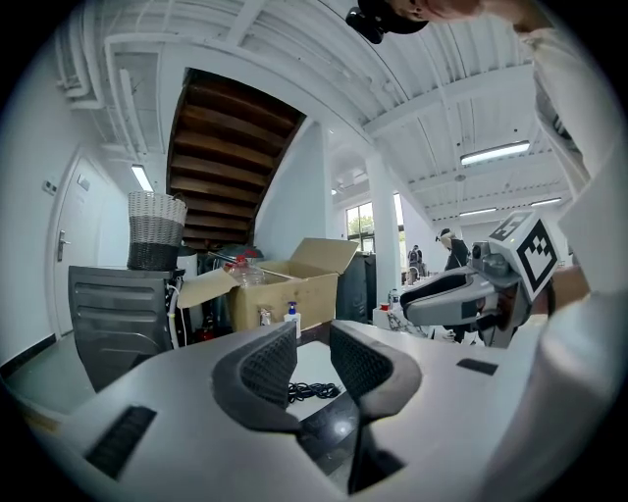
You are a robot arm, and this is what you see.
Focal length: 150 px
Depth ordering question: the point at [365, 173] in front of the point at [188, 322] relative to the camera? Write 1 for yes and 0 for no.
0
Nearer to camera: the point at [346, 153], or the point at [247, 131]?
The point at [247, 131]
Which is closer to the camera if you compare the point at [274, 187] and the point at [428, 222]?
The point at [274, 187]
